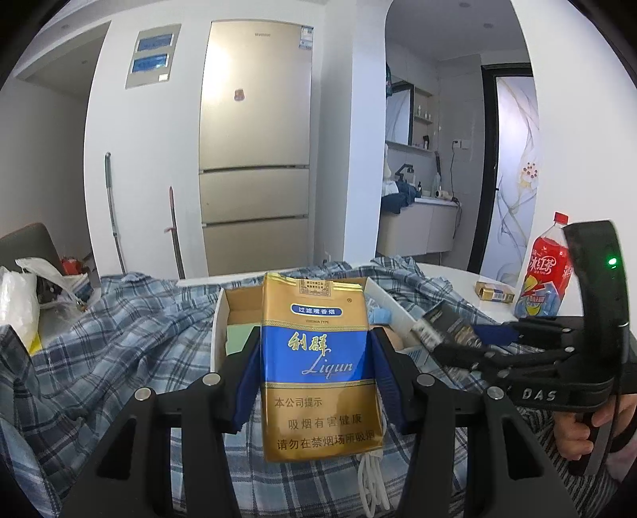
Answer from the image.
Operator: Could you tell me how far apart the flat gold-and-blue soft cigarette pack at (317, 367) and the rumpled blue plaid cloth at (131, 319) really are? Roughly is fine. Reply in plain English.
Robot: The rumpled blue plaid cloth at (131, 319) lies at a distance from the flat gold-and-blue soft cigarette pack at (317, 367) of about 335 millimeters.
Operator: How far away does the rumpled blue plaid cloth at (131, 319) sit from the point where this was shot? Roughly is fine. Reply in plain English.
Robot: The camera sees the rumpled blue plaid cloth at (131, 319) at a depth of 282 millimeters.
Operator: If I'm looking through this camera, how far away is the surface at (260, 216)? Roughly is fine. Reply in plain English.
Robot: The distance from the camera to the surface at (260, 216) comes out to 1123 millimeters.
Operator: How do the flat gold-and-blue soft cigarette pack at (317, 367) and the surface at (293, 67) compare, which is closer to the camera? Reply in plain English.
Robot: Of the flat gold-and-blue soft cigarette pack at (317, 367) and the surface at (293, 67), the camera is closer to the flat gold-and-blue soft cigarette pack at (317, 367).
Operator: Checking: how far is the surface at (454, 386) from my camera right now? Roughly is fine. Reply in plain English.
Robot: From the lens, the surface at (454, 386) is about 232 millimeters away.
